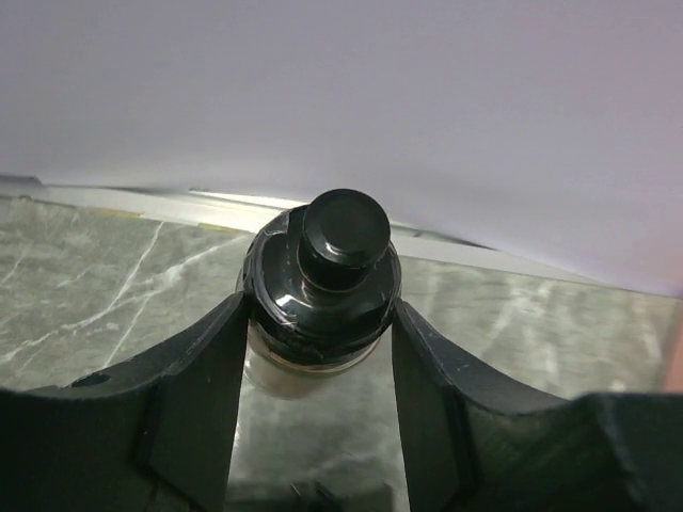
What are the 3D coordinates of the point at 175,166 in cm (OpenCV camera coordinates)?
(-12.8, -7.2, 32.5)

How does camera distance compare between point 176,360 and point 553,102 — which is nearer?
point 176,360

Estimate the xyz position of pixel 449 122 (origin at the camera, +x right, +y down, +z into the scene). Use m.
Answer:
(0.063, -0.078, 0.239)

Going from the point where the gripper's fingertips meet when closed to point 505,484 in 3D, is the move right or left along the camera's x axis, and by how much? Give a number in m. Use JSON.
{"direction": "right", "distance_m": 0.028}

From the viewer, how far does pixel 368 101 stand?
23.2cm

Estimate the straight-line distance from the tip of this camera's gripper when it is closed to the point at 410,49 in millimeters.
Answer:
131

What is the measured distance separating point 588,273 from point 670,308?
8.2cm

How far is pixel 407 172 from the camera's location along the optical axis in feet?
0.963

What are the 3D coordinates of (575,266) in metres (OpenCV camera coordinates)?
(0.210, 0.007, 0.370)

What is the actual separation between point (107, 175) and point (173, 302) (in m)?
0.124

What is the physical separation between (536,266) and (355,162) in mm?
197

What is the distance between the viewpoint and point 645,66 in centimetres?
18.8

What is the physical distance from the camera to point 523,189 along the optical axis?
0.952 ft

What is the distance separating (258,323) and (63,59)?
0.658 feet

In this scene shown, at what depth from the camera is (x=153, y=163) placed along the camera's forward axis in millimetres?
322

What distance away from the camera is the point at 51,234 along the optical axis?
1.045ft

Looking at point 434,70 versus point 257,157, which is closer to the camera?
point 434,70

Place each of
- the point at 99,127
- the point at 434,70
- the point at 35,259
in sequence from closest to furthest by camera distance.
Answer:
the point at 434,70 → the point at 99,127 → the point at 35,259

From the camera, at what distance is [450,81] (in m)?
0.211

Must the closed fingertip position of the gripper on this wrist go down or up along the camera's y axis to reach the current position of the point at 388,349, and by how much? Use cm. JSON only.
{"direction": "down", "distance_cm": 5.2}

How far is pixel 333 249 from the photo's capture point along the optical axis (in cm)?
10.8

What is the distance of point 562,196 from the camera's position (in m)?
0.291

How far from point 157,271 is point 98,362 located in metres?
0.075

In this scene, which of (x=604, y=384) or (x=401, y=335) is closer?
(x=401, y=335)

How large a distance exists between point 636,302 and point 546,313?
0.092m

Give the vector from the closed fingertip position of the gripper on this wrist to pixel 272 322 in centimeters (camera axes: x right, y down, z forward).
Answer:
(-1.5, 0.3, -1.7)

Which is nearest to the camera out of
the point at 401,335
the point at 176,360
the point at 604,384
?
the point at 176,360
